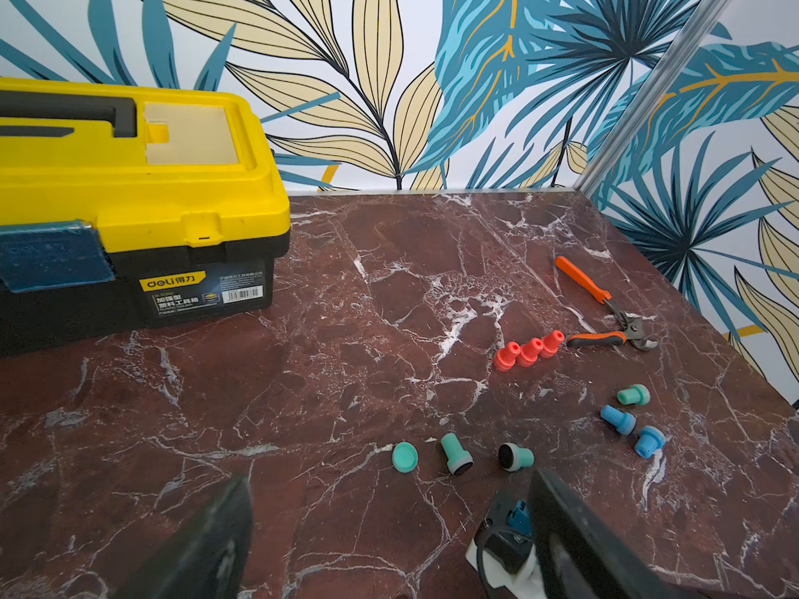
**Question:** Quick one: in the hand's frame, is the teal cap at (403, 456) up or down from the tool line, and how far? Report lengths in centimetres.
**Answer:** down: 22.1cm

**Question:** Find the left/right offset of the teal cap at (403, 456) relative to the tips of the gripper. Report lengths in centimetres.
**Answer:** right: 1.3cm

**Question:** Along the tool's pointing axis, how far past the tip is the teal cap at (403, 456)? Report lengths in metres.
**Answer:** 0.186m

